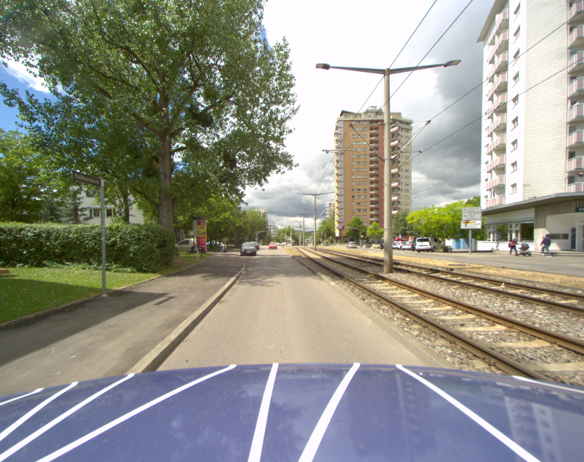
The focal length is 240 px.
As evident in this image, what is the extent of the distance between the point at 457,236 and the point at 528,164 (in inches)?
473

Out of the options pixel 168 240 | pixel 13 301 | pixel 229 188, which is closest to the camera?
pixel 13 301

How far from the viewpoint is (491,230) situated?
106ft

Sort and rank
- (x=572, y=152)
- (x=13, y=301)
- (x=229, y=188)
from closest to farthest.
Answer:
(x=13, y=301), (x=229, y=188), (x=572, y=152)

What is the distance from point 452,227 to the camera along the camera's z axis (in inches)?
1191

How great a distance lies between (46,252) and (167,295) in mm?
6833

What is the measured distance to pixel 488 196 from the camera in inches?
1673

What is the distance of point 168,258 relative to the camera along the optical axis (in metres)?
10.4

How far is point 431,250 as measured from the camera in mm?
31960

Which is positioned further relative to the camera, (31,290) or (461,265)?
(461,265)

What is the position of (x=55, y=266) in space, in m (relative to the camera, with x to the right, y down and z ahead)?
(-9.70, 1.45, 9.07)

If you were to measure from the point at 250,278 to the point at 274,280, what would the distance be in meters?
1.16

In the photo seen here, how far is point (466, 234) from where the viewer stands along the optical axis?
29151 mm

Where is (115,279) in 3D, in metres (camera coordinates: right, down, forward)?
(-6.40, 1.76, 8.15)

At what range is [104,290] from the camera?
6741 mm

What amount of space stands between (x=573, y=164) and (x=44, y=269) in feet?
150

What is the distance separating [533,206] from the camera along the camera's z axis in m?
24.2

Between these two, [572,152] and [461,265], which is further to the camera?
[572,152]

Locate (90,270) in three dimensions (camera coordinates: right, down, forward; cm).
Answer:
(-788, 152, 875)

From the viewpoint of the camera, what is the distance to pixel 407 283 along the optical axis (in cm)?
984

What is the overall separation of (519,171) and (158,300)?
137 ft

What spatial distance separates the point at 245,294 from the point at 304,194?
116ft
